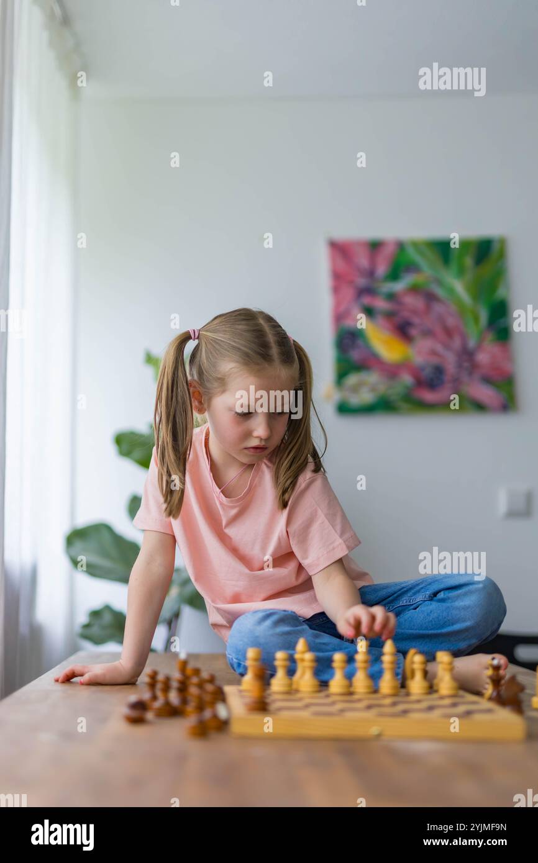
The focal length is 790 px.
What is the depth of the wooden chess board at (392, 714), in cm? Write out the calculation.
Edges: (228, 710), (526, 722)
Real span ≈ 32.6 cm
Span in pixels = √((526 − 228)² + (722 − 710)²) = 298 px
Depth = focal length × real span ÷ span in pixels = 790 × 32.6 ÷ 298 = 86.4 cm
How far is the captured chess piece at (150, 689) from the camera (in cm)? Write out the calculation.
Edges: (152, 668), (150, 709)
Real span ≈ 5.8 cm
Span in pixels = √((152 − 150)² + (709 − 668)²) = 41 px
Depth = focal length × real span ÷ span in pixels = 790 × 5.8 ÷ 41 = 111.8 cm
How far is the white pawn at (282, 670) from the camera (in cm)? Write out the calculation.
Edges: (280, 651), (280, 694)
Real span ≈ 5.5 cm
Span in pixels = 694 − 651 = 43 px
Depth = focal length × real span ÷ span in pixels = 790 × 5.5 ÷ 43 = 101.0 cm
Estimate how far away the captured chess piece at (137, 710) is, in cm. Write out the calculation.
Edges: (136, 697), (136, 724)
Real span ≈ 3.3 cm
Span in pixels = 724 − 697 = 27 px
Depth = focal length × real span ÷ span in pixels = 790 × 3.3 ÷ 27 = 96.6 cm
